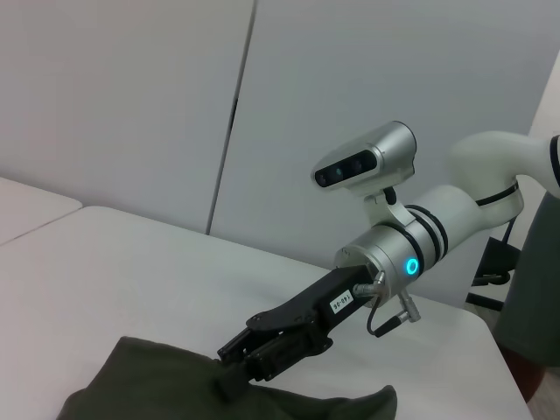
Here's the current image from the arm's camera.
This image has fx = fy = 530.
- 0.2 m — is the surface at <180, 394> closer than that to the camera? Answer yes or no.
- no
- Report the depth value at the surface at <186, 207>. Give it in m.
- 0.78 m
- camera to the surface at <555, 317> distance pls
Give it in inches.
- 36 in
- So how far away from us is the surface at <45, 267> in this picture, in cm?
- 58 cm
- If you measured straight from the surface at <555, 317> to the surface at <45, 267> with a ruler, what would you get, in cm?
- 81 cm
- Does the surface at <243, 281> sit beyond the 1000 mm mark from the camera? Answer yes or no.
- no
